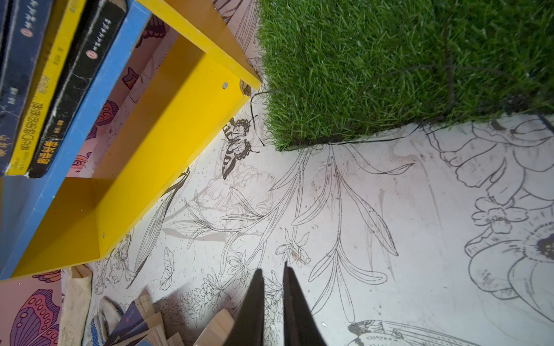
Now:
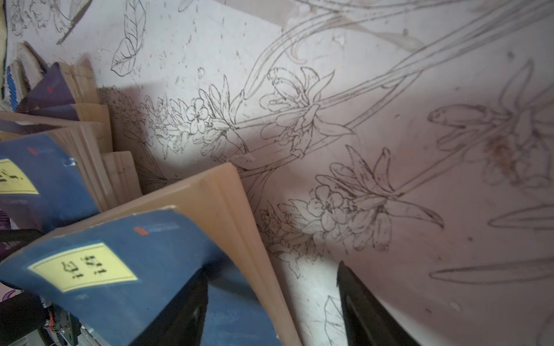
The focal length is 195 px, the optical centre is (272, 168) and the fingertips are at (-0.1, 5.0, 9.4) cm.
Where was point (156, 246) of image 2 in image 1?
out of view
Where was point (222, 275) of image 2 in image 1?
out of view
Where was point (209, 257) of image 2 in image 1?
out of view
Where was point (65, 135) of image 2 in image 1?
[150, 337]
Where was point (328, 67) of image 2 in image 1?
[243, 249]
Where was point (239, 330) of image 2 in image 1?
out of view
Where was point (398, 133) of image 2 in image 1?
[272, 263]
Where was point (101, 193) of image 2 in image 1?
out of view
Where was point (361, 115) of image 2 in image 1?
[259, 261]
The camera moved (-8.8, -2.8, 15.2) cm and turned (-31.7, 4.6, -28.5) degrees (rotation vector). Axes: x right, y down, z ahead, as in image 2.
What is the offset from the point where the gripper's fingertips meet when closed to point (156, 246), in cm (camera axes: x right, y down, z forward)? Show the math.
Match in image 1: out of view, so can't triangulate
Estimated depth ≈ 9.5 cm
Right of the camera ≈ -5.7 cm
Down from the camera ≈ 3.6 cm
From the fingertips = (right, down, depth) - fingertips = (-5.7, 3.6, 9.5) - (-0.1, 5.0, 9.4) = (-5.6, -1.4, 0.1) cm
Is that point where the fingertips would close? no
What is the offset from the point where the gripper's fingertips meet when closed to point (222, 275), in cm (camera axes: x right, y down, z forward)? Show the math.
Match in image 1: out of view, so can't triangulate
Estimated depth ≈ 9.2 cm
Right of the camera ≈ -2.3 cm
Down from the camera ≈ 4.7 cm
From the fingertips = (right, down, depth) - fingertips = (-2.3, 4.7, 9.2) - (-0.1, 5.0, 9.4) = (-2.2, -0.3, -0.2) cm
Is that point where the fingertips would close? maybe
